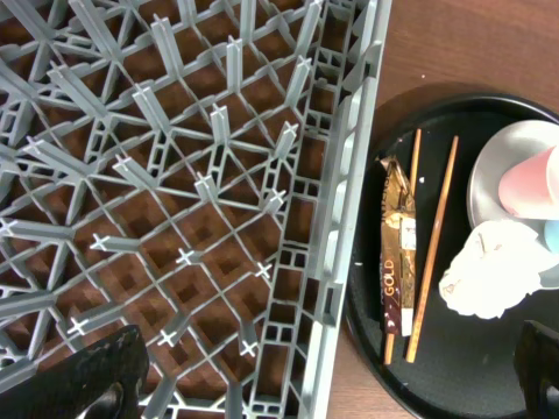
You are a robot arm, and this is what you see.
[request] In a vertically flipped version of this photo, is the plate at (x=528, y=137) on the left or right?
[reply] right
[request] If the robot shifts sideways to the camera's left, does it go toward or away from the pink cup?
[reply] away from
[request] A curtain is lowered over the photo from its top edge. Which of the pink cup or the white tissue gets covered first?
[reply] the pink cup
